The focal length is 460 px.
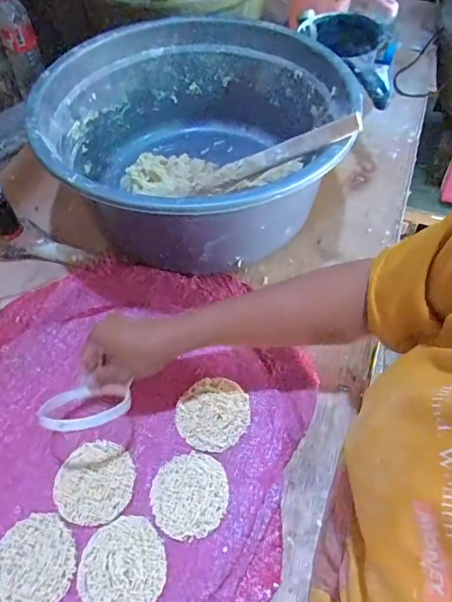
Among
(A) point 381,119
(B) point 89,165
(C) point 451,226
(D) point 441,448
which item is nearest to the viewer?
(D) point 441,448

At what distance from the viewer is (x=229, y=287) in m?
0.63

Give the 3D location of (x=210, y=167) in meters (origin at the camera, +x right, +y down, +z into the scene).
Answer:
(-0.025, -0.213, 0.725)

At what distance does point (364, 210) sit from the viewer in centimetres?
70.5

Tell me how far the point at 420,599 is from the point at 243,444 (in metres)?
0.26

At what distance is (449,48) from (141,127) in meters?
0.63

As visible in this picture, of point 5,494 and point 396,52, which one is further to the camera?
point 396,52

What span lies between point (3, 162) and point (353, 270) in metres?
0.79

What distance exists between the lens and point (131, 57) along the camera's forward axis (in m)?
0.70

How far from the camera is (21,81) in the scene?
0.98m

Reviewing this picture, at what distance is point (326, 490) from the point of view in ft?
1.60

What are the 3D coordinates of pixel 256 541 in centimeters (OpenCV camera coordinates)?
(2.9, 23.1, 45.4)

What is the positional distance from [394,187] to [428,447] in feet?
1.79

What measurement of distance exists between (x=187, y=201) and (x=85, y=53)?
34.9cm

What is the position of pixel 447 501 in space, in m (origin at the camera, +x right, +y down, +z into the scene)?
(0.121, 0.110, 0.258)

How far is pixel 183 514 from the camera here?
461 mm

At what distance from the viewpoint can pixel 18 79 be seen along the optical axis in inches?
38.61

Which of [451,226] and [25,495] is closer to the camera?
[451,226]

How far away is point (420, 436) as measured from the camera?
284mm

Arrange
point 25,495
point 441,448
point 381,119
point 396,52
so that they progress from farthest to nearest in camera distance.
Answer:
point 396,52, point 381,119, point 25,495, point 441,448

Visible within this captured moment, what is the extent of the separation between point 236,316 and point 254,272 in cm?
18.3

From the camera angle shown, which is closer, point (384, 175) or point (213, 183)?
point (213, 183)

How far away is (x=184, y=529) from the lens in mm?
454
